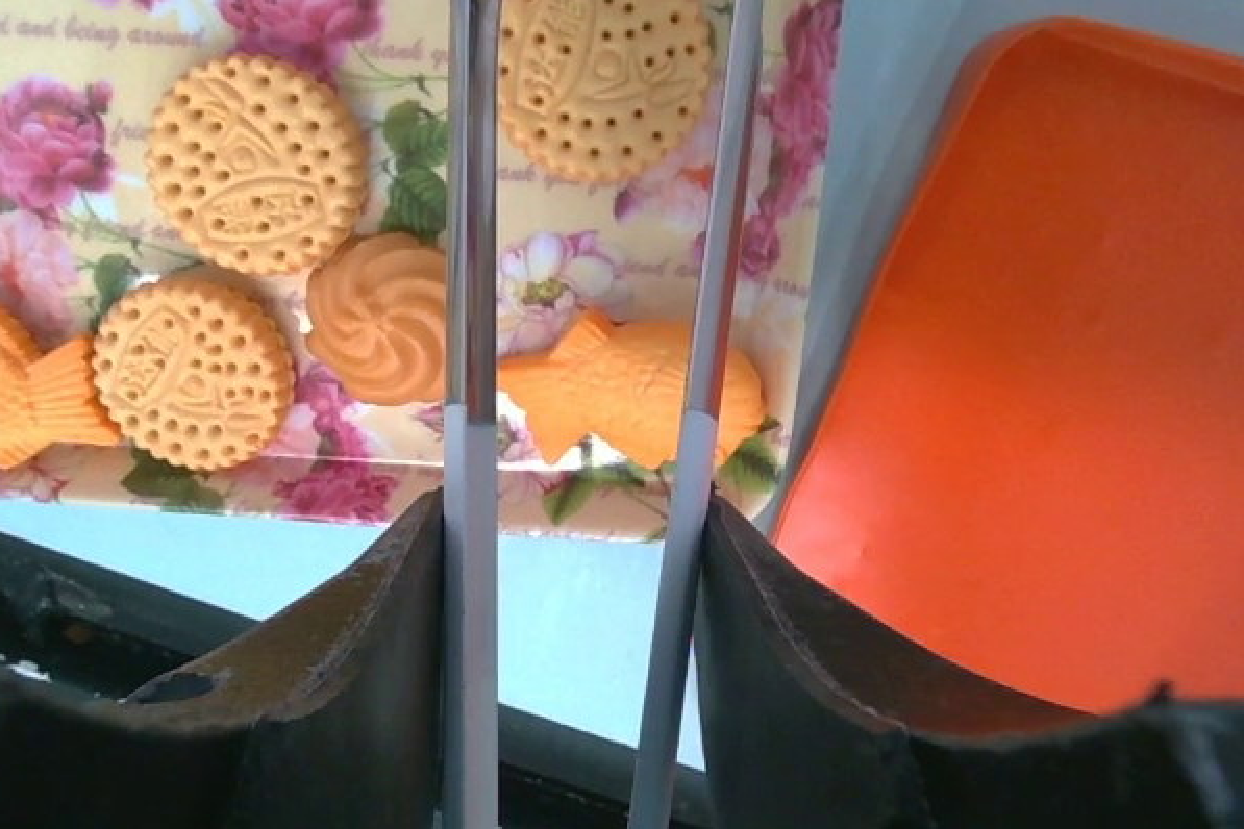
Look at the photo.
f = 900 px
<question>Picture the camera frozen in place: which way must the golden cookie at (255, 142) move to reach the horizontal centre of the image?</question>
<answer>right</answer>
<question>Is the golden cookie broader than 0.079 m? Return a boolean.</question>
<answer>false</answer>
